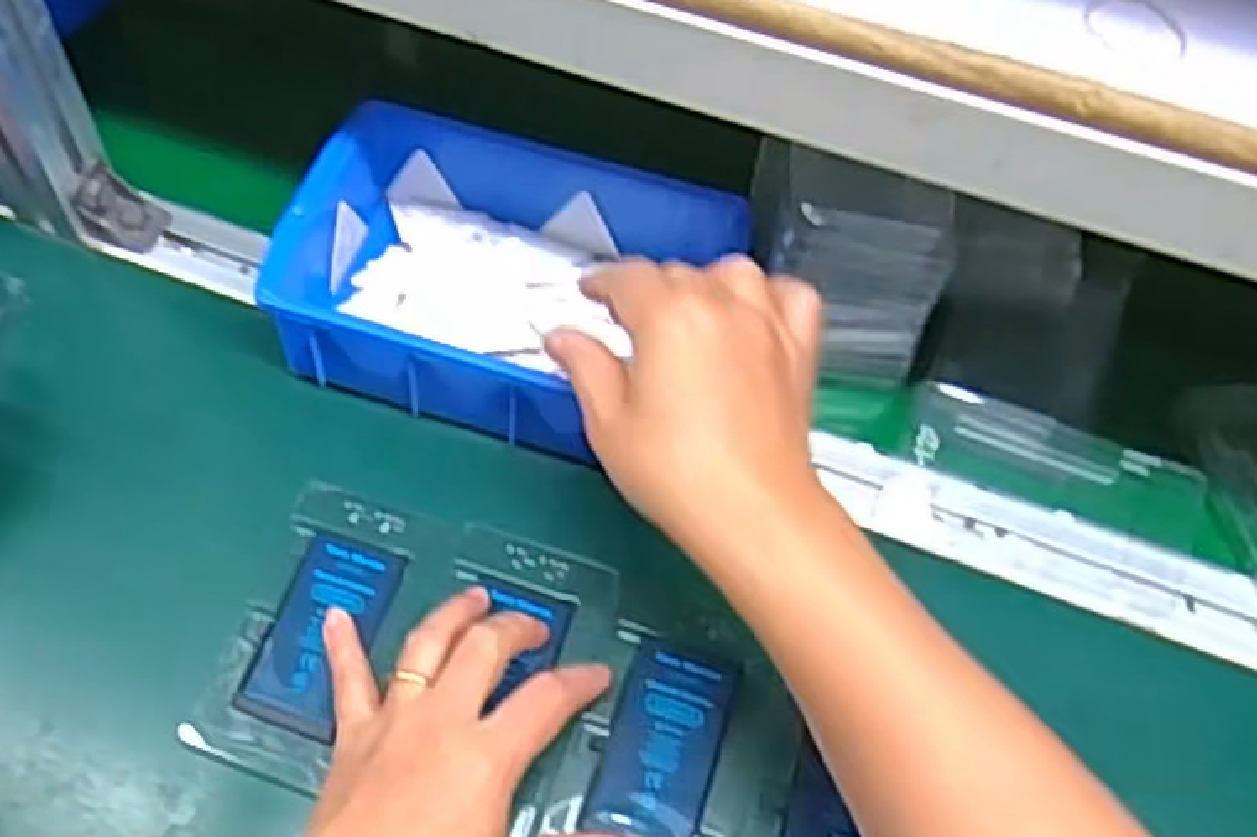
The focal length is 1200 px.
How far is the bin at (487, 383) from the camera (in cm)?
57.3
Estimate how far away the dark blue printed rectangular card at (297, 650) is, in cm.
51.5
